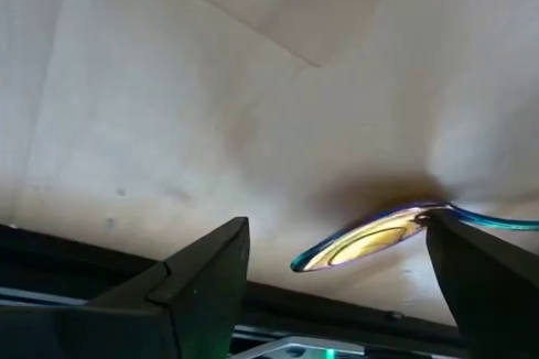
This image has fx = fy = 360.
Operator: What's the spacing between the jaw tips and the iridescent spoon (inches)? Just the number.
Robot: 0.7
